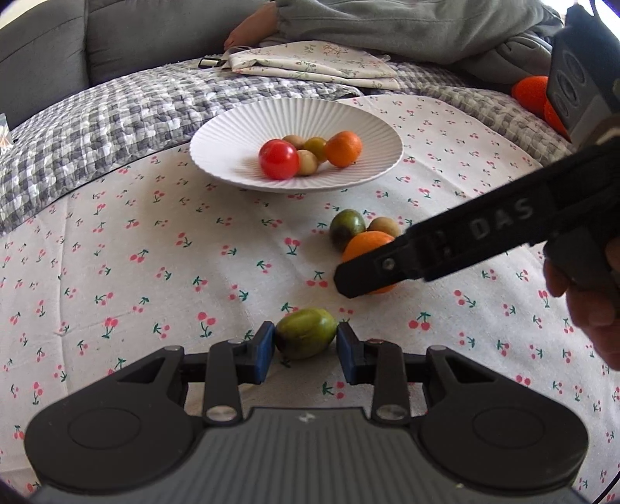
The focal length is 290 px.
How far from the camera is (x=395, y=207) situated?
0.26 m

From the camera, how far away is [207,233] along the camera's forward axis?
0.753 feet

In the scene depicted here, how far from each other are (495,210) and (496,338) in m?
0.14

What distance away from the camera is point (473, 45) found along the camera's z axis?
17.64 inches

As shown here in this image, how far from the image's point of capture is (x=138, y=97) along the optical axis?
328 mm

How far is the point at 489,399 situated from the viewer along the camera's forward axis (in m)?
0.06

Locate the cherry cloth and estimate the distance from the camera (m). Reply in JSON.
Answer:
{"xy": [135, 248], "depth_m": 0.219}

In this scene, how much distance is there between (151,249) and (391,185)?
23.6cm

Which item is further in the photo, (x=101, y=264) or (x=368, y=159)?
(x=368, y=159)

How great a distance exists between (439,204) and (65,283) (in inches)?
14.38

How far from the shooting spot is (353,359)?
10.2 centimetres

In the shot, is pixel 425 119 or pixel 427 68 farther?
pixel 427 68

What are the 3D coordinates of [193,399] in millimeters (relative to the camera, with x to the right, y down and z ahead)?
(-64, 79, 141)

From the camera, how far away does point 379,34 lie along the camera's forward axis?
47.6 cm

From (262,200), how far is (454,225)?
0.19 m

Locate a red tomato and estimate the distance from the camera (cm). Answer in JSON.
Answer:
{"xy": [278, 159], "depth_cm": 23.4}

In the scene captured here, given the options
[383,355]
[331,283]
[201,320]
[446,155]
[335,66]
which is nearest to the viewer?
[383,355]

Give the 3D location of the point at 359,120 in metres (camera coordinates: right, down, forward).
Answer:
(0.063, -0.168, 0.315)

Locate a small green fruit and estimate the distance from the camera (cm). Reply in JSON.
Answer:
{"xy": [305, 336], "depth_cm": 13.7}

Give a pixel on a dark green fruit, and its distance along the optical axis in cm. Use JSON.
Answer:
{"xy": [347, 229], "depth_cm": 20.9}

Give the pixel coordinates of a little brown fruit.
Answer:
(384, 227)

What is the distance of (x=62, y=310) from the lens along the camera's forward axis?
6.82 inches
